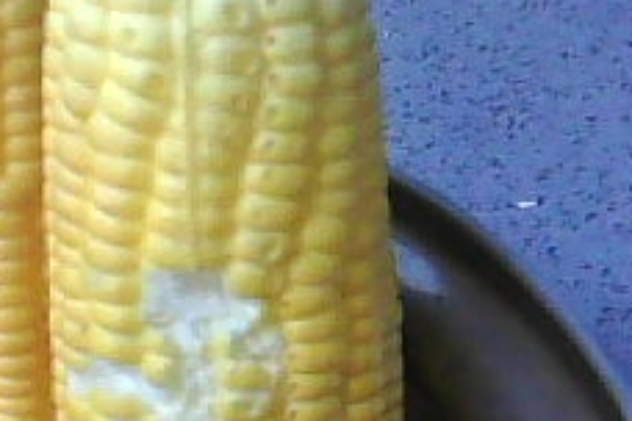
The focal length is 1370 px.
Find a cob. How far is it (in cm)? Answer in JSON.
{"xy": [228, 386], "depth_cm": 17.4}
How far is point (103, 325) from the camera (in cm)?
18.1
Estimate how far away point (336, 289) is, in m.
0.173
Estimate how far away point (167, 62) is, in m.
0.161
